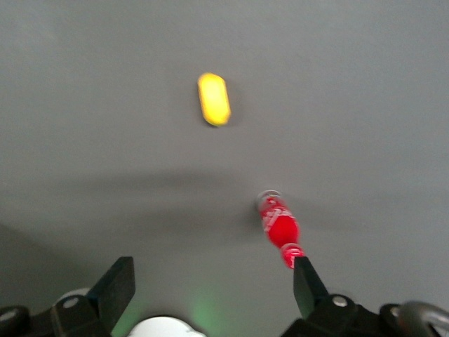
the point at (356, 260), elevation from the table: 0.0 inches
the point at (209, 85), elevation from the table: 1.8 inches
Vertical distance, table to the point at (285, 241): 5.9 inches
